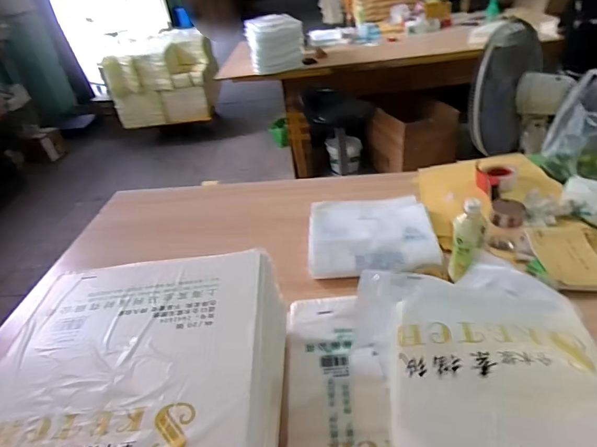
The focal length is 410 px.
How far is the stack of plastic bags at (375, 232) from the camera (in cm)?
106.3
